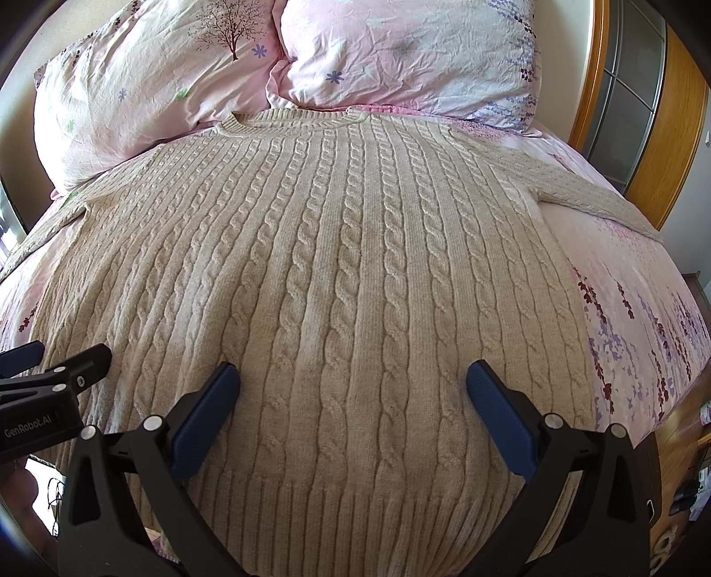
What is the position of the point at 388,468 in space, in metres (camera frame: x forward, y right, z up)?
(0.085, 0.012, -0.066)

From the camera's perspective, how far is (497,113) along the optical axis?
0.331m

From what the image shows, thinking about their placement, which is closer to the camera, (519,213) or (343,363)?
(343,363)

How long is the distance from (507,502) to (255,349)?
12.8cm

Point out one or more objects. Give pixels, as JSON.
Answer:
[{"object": "wooden-framed door", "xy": [645, 102]}]

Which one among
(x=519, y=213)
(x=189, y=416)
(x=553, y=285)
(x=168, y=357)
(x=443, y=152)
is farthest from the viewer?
(x=443, y=152)

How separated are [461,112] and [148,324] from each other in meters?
0.470

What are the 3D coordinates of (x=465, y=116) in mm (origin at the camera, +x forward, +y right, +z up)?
(351, 178, 282)

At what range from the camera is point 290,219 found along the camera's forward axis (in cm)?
16.9

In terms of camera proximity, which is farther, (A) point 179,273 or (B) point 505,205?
(B) point 505,205

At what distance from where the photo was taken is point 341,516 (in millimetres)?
74

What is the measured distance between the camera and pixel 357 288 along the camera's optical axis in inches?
5.32

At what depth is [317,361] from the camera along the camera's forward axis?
0.111 meters

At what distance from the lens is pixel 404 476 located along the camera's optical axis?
0.083m

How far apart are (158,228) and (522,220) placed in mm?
280

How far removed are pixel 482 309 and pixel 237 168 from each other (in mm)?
239

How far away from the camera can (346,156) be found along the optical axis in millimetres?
234

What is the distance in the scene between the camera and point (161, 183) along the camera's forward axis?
0.729 feet
